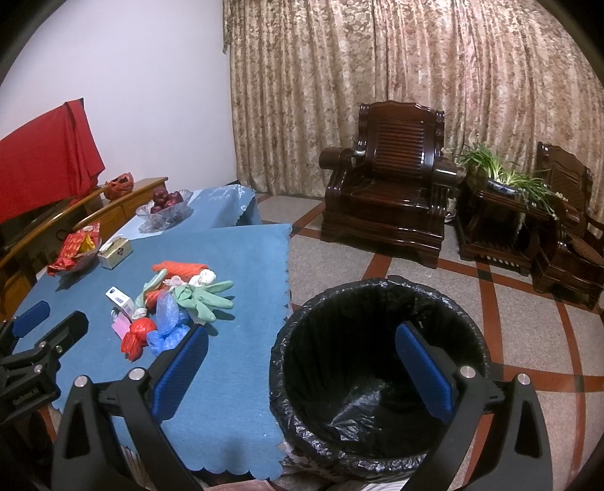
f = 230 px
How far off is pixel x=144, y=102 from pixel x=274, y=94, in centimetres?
~132.1 cm

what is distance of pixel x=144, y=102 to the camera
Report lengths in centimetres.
~133.9 cm

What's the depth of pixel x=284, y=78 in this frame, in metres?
~1.842 m

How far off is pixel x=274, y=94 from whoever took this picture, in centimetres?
~198.1 cm

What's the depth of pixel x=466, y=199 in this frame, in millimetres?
~1377 mm

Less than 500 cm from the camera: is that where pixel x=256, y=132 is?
yes

